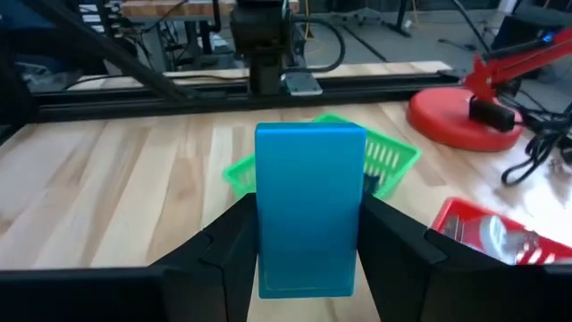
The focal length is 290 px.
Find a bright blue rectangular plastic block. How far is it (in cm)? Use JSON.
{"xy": [310, 153], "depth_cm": 9.5}
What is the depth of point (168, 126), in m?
0.42
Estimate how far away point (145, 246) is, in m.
0.25
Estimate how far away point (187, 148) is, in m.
0.37
